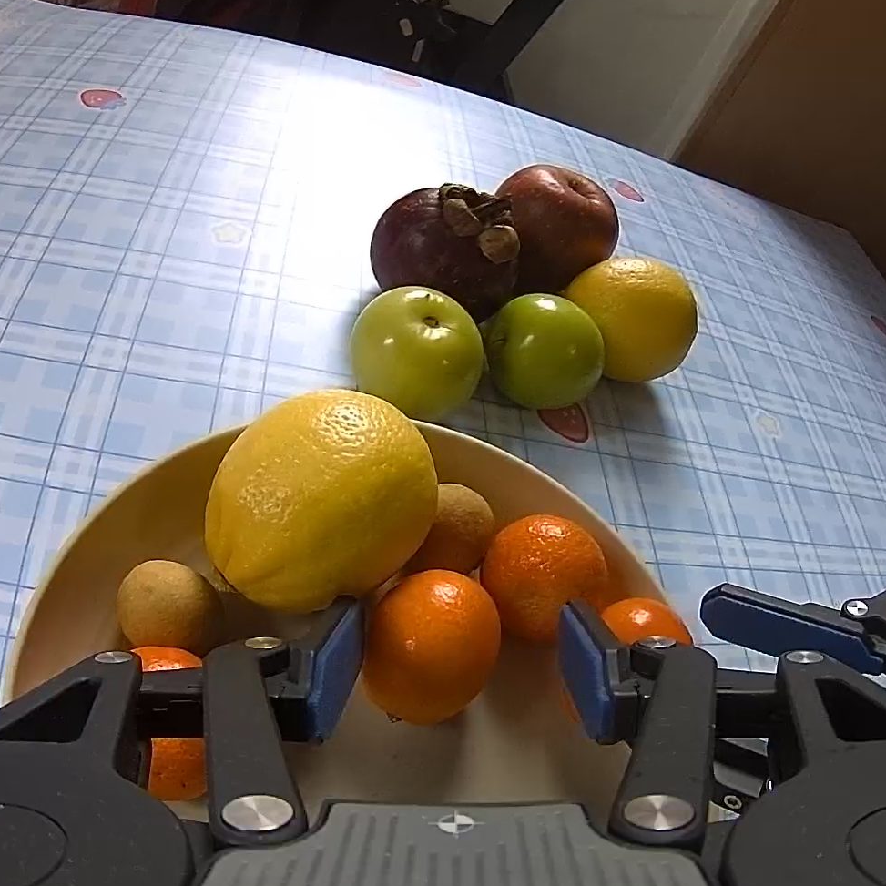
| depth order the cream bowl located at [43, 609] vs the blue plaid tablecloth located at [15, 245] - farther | blue plaid tablecloth |
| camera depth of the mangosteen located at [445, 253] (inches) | 9.7 |
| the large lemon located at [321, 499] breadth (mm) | 62 |
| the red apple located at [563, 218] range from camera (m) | 0.284 |
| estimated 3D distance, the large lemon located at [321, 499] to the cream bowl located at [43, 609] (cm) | 7.5 |
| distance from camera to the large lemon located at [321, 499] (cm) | 15.3 |
